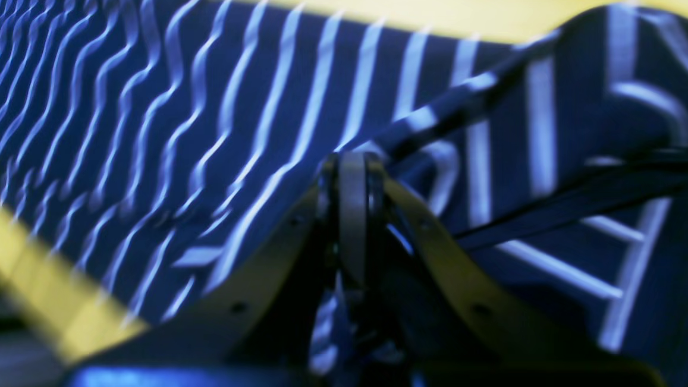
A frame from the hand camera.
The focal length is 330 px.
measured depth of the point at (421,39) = 7.0 in
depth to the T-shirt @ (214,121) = 8.2 in
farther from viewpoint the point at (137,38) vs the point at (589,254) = the point at (137,38)
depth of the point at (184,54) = 8.9 in
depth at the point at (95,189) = 8.9 in
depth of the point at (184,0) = 9.2 in
